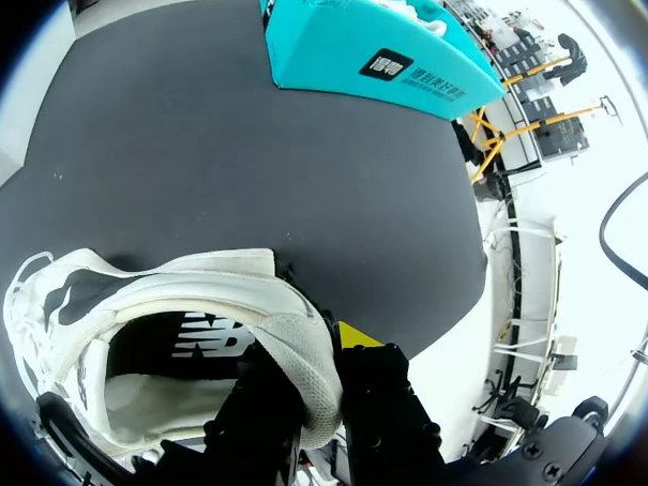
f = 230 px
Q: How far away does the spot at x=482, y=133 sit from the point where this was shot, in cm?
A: 202
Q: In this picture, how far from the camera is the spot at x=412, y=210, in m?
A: 0.31
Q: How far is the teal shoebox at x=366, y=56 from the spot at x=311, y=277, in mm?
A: 266
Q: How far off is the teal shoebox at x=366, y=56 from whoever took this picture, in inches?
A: 8
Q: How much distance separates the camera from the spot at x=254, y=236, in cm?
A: 22
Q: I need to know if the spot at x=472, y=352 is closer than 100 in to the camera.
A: yes
